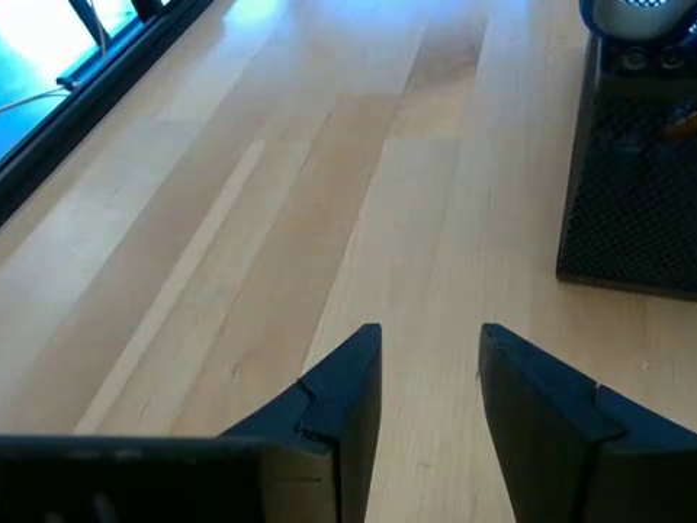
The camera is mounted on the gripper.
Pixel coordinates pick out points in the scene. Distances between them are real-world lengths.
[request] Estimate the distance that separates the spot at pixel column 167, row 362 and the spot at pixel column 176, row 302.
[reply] 0.034 metres
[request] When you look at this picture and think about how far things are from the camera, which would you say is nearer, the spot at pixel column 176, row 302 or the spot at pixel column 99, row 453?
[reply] the spot at pixel column 99, row 453
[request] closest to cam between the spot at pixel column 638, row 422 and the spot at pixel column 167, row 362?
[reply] the spot at pixel column 638, row 422
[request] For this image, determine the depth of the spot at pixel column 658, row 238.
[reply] 0.171 metres
